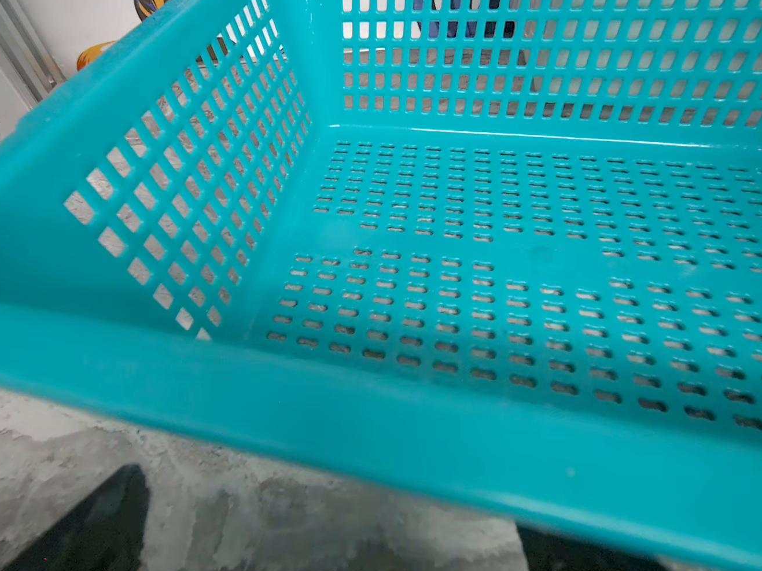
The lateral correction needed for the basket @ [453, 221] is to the right.
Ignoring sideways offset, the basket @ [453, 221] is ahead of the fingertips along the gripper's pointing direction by 13.4 cm.
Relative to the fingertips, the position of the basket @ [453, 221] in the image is higher.
